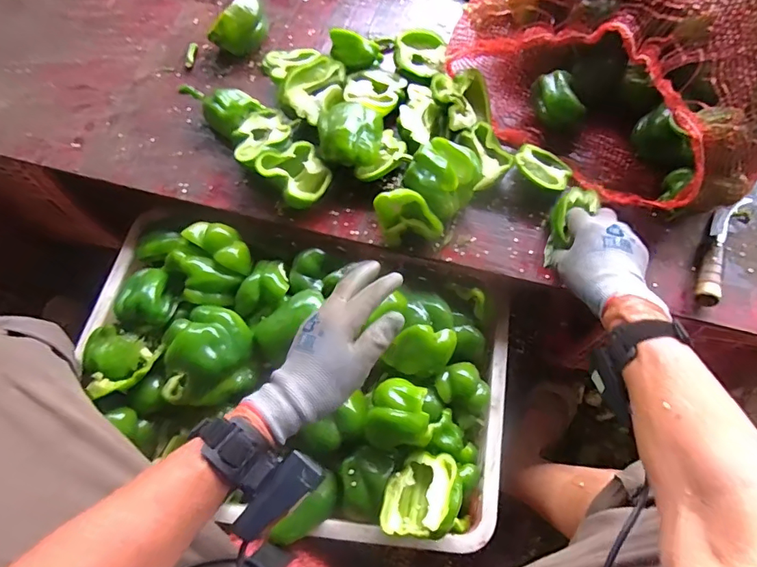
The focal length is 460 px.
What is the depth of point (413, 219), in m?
0.519
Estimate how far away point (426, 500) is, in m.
0.446
